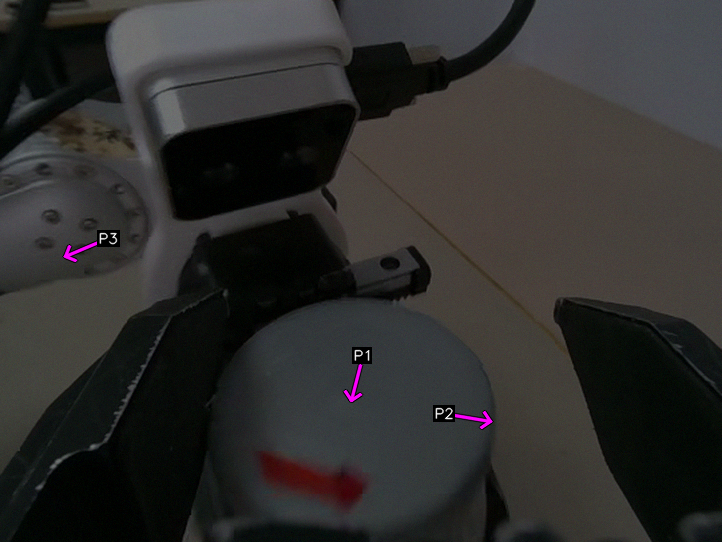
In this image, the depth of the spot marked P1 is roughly 9 cm.
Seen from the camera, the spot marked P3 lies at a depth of 19 cm.
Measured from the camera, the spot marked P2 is 9 cm away.
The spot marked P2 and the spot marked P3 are 16 cm apart.
